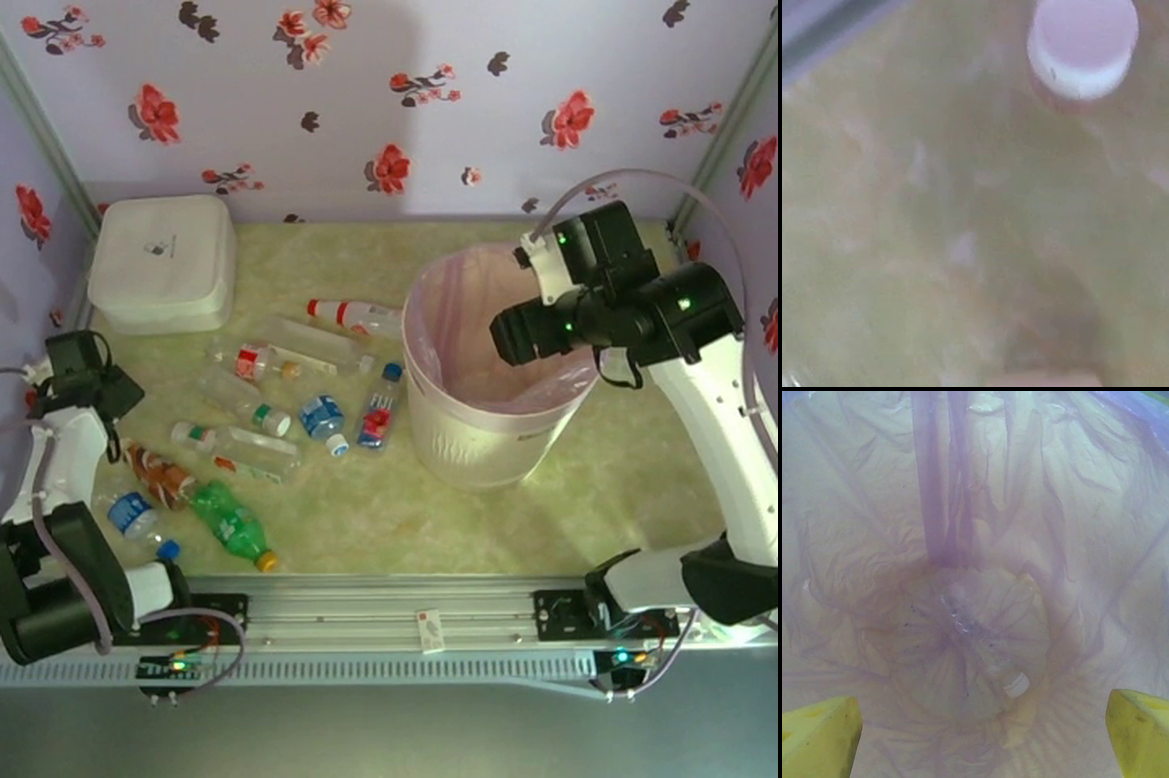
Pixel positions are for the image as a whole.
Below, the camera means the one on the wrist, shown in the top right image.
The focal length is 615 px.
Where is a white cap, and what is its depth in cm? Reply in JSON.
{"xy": [1082, 34], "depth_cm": 14.6}
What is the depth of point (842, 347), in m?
0.180
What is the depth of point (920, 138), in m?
0.192
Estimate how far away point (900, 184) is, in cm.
18.9
